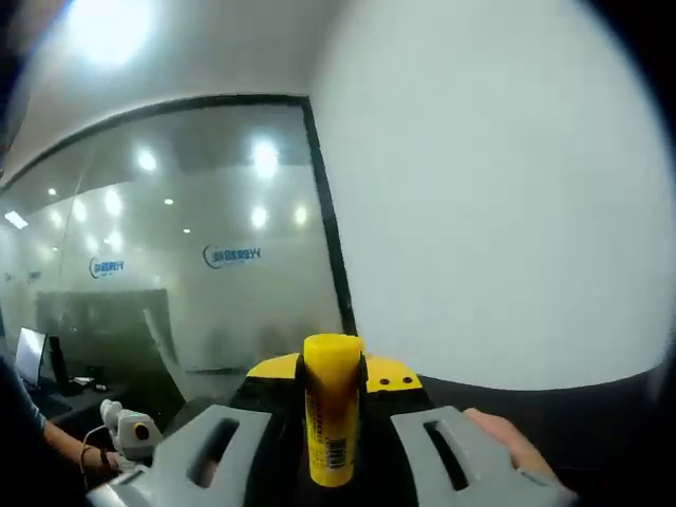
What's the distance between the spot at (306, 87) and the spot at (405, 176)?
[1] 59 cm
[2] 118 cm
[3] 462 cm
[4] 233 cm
2

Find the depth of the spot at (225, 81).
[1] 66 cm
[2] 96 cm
2

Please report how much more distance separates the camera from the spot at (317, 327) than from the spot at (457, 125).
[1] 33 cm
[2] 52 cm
2

